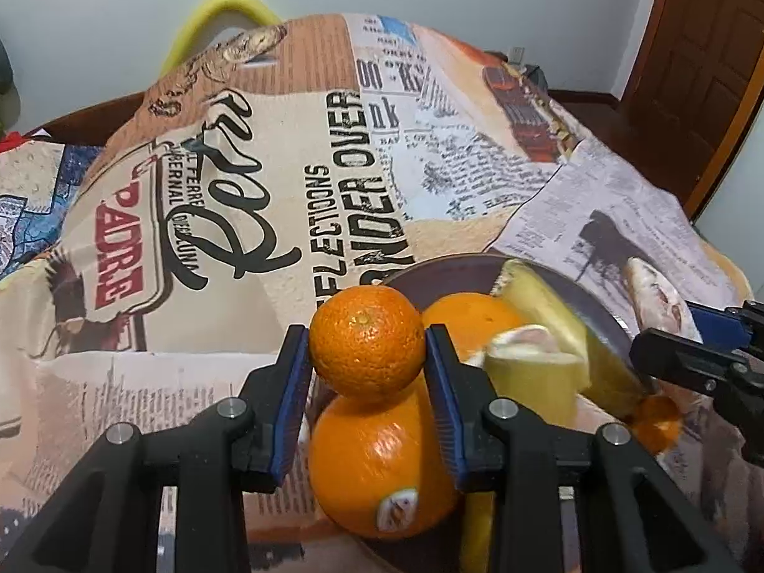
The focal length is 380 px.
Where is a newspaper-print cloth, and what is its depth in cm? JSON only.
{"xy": [243, 185], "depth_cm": 32.4}
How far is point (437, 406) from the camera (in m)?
0.091
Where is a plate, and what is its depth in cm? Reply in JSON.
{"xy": [431, 276], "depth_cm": 21.7}
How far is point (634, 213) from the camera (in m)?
0.303
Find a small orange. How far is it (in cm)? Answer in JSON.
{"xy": [367, 340], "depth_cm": 10.2}
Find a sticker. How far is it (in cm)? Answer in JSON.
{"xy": [397, 512], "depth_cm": 10.1}
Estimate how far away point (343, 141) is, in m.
0.381
